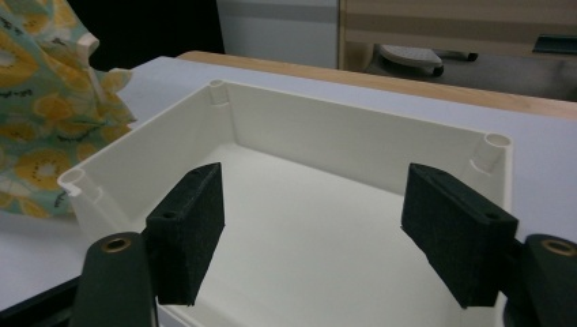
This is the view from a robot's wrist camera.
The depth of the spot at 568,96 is 153.8 centimetres.
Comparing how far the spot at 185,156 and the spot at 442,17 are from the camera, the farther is the spot at 442,17.
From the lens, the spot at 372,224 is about 27.4 centimetres away.
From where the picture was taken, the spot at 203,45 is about 160.4 centimetres away.
